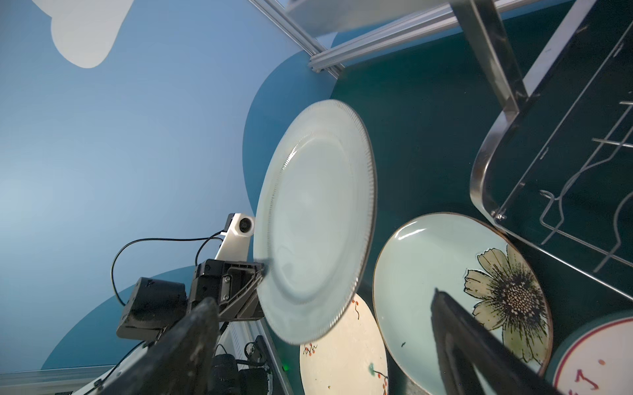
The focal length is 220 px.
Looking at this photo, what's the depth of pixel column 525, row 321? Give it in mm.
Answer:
223
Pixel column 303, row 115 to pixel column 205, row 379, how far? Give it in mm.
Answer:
221
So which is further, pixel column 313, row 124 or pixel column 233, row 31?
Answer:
pixel column 233, row 31
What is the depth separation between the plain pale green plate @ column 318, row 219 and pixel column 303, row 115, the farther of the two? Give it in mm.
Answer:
39
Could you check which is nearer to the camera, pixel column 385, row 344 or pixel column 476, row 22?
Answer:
pixel column 476, row 22
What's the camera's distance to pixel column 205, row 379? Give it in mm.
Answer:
84
